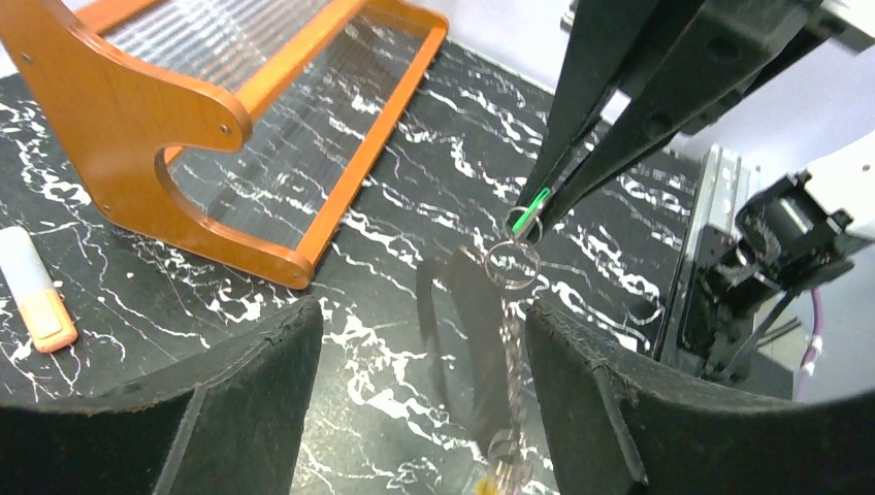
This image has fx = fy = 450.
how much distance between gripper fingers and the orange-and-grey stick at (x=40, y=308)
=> 319 mm
